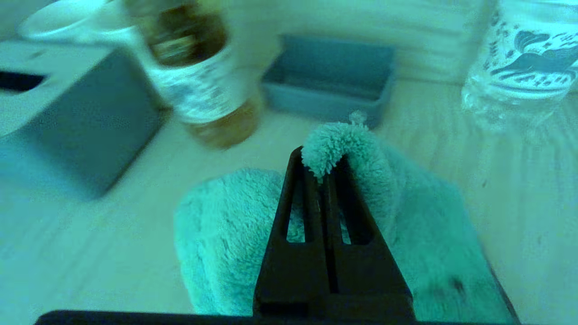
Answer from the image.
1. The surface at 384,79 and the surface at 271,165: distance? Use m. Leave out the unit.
0.153
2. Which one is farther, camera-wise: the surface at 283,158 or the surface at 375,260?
surface at 283,158
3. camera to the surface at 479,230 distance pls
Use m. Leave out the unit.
0.236
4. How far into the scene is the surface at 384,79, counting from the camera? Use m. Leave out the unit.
0.314
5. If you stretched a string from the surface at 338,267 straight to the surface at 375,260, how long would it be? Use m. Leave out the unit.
0.010
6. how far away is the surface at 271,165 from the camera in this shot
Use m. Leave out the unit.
0.296
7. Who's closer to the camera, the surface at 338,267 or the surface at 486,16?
surface at 338,267
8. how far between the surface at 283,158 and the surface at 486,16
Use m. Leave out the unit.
0.228
